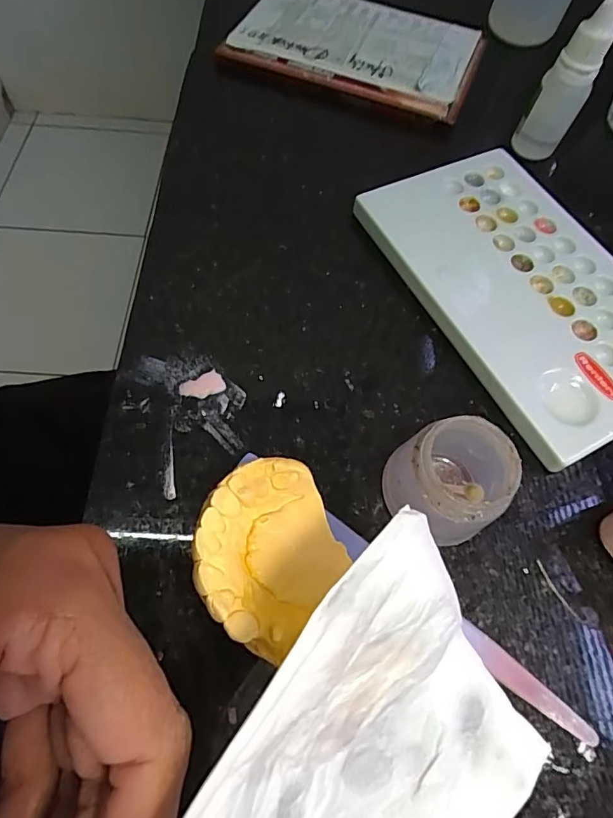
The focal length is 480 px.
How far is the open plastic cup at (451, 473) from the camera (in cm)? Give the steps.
Edges: (392, 516), (501, 430)
Physical size ≈ 4.8 cm
Apparent size = √((501 - 392)² + (516 - 430)²) = 139 px
Distance = focal length × physical size / apparent size = 480 × 4.8 / 139 = 16.6 cm
